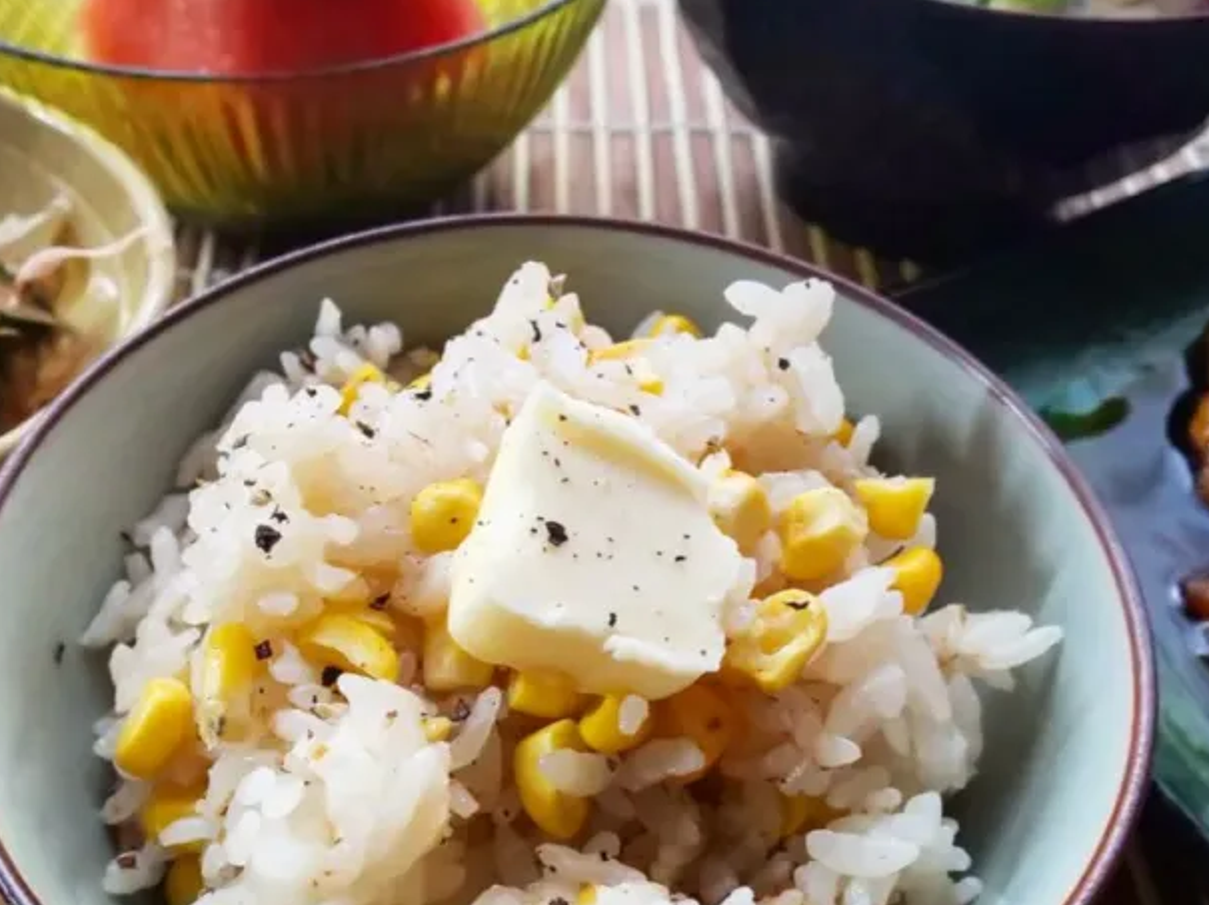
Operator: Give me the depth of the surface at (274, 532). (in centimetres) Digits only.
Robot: 23.1
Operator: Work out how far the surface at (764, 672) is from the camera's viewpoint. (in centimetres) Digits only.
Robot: 22.9
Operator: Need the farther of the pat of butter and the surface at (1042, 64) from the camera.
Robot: surface at (1042, 64)
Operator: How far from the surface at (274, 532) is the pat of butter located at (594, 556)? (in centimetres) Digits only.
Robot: 3.2
